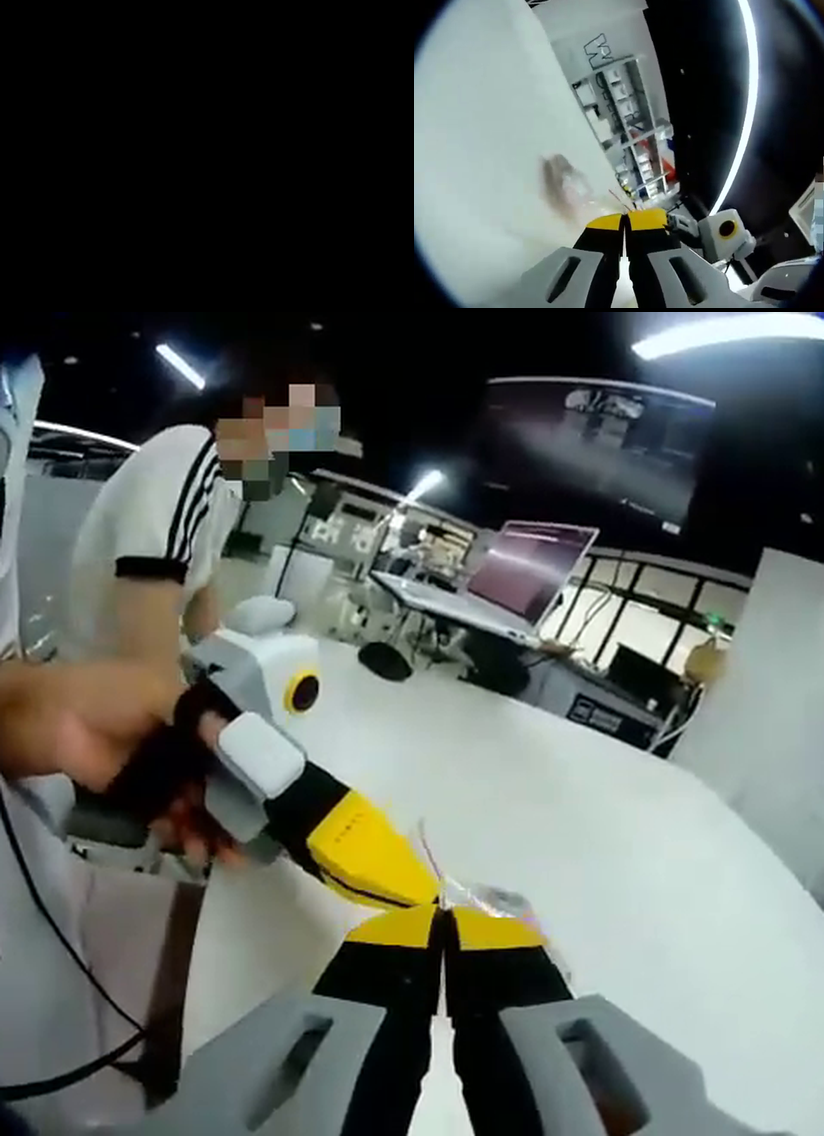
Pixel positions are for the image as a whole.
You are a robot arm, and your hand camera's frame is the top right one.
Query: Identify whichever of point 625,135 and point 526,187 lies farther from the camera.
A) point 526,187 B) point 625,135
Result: B) point 625,135
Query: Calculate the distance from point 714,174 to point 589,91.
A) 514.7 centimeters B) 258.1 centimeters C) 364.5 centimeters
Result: C) 364.5 centimeters
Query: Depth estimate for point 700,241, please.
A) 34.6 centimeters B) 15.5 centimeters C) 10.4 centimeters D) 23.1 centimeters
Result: B) 15.5 centimeters
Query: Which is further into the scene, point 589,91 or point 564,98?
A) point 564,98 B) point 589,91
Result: B) point 589,91
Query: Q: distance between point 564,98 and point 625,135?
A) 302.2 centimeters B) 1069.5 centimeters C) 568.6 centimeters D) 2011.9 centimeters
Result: A) 302.2 centimeters
